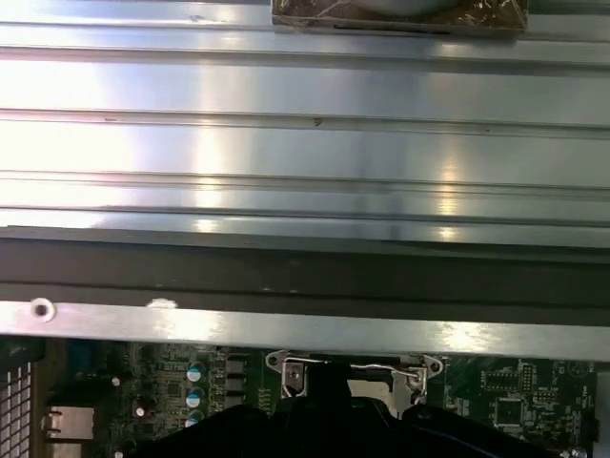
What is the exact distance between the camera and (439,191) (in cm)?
24.6

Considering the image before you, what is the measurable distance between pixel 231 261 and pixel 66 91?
23.6cm

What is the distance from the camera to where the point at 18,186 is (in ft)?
0.79

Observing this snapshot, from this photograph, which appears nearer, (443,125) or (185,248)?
(185,248)

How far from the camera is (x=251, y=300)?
0.07m

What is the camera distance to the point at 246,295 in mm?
70

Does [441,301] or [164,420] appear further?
[164,420]

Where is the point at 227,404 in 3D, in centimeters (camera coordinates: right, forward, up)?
(-4.4, 21.7, -9.8)

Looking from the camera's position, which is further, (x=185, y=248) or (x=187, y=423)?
(x=187, y=423)

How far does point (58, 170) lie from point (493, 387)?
0.30m

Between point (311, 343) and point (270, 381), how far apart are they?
166 mm

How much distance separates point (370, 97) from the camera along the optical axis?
0.24 m

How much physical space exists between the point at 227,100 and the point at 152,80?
0.05 m

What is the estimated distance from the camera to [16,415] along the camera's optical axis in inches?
6.97

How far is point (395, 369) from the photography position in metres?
0.22

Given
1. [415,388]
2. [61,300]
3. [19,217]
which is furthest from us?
[19,217]

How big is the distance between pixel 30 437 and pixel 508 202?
0.994 ft

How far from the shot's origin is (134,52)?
239mm

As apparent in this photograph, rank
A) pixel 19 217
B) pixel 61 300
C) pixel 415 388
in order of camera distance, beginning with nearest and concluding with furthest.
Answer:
pixel 61 300
pixel 415 388
pixel 19 217

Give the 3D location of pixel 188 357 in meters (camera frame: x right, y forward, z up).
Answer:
(-0.068, 0.222, -0.073)

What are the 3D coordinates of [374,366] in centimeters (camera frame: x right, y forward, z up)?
(4.1, 21.7, -7.6)

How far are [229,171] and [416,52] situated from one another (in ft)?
0.47

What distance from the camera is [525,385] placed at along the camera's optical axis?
0.22 metres
